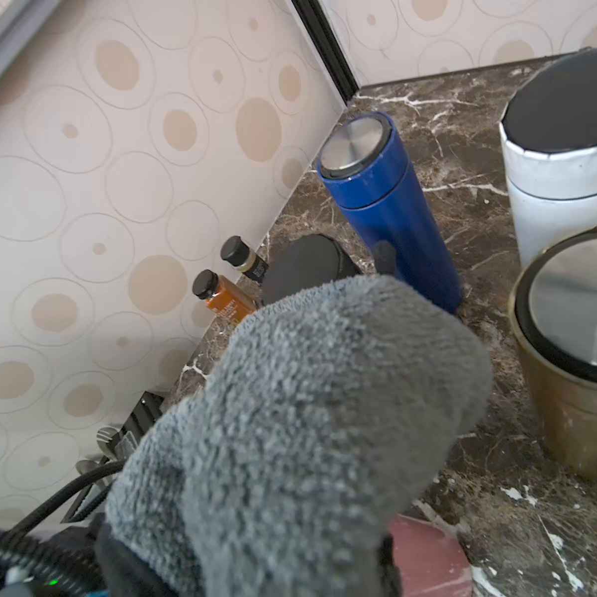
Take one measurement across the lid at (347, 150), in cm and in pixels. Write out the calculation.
Real span ~ 5.6 cm
Edges: (322, 173), (384, 118)
Span in the image = sqrt((384 - 322)**2 + (173 - 118)**2) = 83 px
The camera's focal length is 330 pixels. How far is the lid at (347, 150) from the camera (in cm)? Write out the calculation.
Depth = focal length * real span / span in the image = 330 * 5.6 / 83 = 22.3 cm
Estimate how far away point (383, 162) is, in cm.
22.7
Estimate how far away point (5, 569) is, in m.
0.136
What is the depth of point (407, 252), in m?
0.289
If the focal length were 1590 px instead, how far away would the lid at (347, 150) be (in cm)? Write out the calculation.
Depth = focal length * real span / span in the image = 1590 * 5.6 / 83 = 107.3 cm
